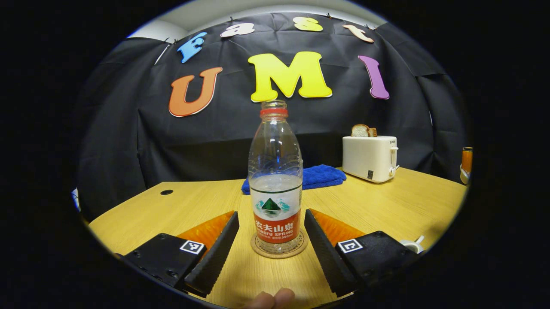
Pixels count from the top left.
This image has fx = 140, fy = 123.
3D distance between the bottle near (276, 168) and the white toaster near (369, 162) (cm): 34.1
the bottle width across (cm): 5.4
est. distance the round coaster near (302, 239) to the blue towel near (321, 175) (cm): 26.3
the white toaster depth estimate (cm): 32.8
